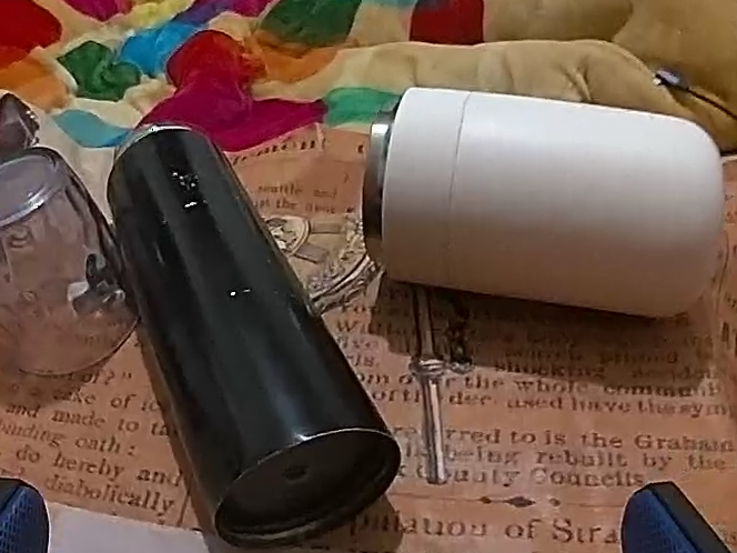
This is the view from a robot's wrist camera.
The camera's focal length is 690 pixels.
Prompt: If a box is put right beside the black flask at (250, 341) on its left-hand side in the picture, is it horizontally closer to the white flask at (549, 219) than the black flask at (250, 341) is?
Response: no

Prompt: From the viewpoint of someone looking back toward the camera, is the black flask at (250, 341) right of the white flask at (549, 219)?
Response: yes

